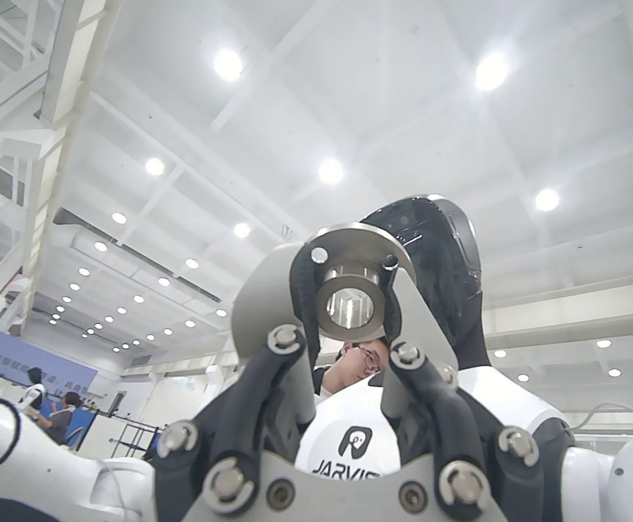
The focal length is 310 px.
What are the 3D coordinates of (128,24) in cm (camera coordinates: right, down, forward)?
(-165.2, -207.1, 282.3)

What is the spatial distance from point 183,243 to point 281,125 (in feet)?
9.197

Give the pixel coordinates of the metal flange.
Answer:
[358,244]

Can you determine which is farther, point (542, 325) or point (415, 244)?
point (542, 325)

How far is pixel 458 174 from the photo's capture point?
3236mm

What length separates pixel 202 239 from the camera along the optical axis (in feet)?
16.423

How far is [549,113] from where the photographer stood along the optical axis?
8.462 ft

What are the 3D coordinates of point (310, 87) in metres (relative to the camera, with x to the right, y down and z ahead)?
(-0.053, -1.599, 2.936)

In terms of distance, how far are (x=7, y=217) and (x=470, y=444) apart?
6.734m

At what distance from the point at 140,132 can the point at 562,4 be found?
4.109m

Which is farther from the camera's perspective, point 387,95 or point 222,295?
point 222,295

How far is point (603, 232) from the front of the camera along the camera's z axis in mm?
3145

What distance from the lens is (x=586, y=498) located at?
0.196m

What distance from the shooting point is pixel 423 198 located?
401 millimetres

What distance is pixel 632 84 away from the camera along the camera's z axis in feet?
7.191

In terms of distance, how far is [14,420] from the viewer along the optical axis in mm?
362

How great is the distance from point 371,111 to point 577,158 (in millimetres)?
2040

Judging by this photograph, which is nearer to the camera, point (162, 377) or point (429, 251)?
point (429, 251)
